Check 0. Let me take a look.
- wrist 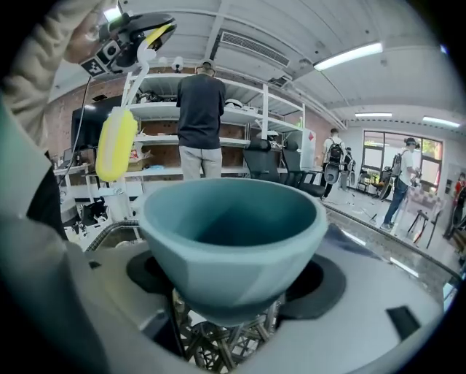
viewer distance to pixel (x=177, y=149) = 1.8 metres
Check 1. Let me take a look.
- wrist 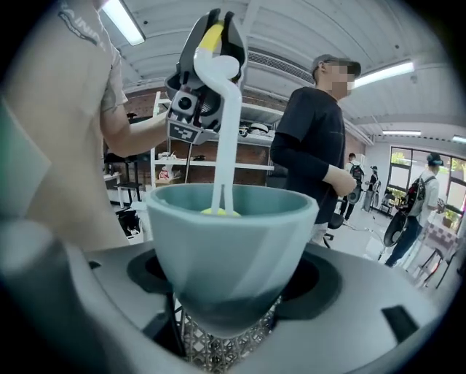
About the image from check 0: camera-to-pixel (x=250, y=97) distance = 1.7 metres
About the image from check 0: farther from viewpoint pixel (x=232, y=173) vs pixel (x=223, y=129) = pixel (x=223, y=129)
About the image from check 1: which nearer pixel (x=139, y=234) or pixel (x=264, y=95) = pixel (x=139, y=234)
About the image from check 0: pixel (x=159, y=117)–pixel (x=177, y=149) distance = 0.6 metres
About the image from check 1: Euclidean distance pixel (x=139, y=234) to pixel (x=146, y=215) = 0.3 metres
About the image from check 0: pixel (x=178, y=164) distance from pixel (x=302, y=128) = 2.5 metres
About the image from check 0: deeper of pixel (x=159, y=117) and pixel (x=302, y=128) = pixel (x=302, y=128)
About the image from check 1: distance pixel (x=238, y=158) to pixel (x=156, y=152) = 1.6 metres
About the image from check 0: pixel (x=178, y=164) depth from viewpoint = 1.9 metres
